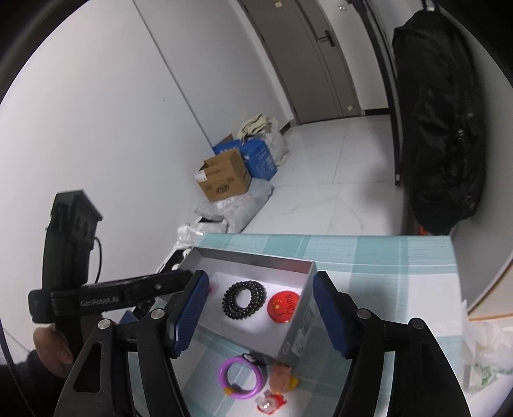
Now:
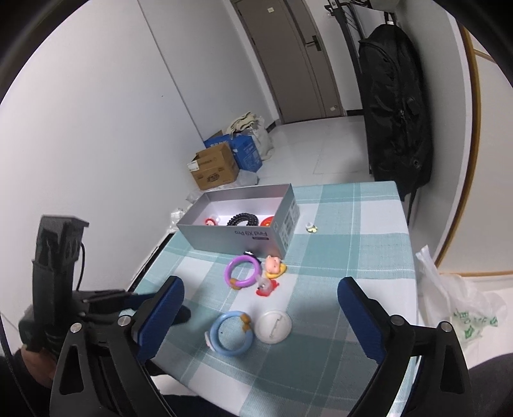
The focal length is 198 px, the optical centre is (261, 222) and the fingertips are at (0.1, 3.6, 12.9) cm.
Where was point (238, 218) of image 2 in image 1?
[240, 287]
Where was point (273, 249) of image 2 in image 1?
[281, 361]
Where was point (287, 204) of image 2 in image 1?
[306, 302]
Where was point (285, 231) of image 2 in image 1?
[301, 335]
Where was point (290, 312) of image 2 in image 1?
out of view
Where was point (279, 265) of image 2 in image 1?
[288, 378]
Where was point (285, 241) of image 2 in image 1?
[299, 346]
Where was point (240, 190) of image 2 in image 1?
[243, 256]
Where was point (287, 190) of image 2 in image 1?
[309, 274]
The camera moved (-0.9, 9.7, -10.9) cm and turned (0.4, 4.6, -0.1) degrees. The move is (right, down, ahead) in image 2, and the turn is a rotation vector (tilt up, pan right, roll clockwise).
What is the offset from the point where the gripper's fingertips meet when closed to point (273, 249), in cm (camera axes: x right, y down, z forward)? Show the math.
Same point in image 1: (281, 361)
Lens distortion: too large to triangulate
Depth by eye ~ 26.1 cm
Right of the camera = (x - centre x) * depth / focal length = (273 - 261) * 26.1 / 198 = 1.6 cm
Down from the camera = (y - centre y) * depth / focal length = (249 - 222) * 26.1 / 198 = 3.6 cm
From the fingertips = (right, down, depth) - fingertips = (1.6, 3.6, 26.1) - (0.1, 3.6, 12.9) = (1.5, 0.0, 13.2) cm
Is that point where the fingertips would close? no
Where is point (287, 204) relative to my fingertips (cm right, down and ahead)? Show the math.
Same point in image 1: (306, 302)
Lens distortion: small
With the camera's turn undone = (306, 302) rotated by (-0.4, -4.6, 0.1) degrees = (290, 302)
Parallax in y = 302 - 204 = 98 px
Pixels from centre = 302 - 222 = 80 px
Depth = (focal length * move down - pixels from centre * move ahead) / parallax = (198 * 9.7 - 80 * (-10.9)) / 98 = (1920.6 - (-872)) / 98 = 2792.6 / 98 = 28.5 cm
Right of the camera = (x - centre x) * depth / focal length = (287 - 261) * 28.5 / 198 = 3.7 cm
Down from the camera = (y - centre y) * depth / focal length = (204 - 222) * 28.5 / 198 = -2.6 cm
From the fingertips = (right, down, depth) - fingertips = (3.7, -2.6, 28.5) - (0.1, 3.6, 12.9) = (3.6, -6.2, 15.6) cm
Is that point where the fingertips would close? no
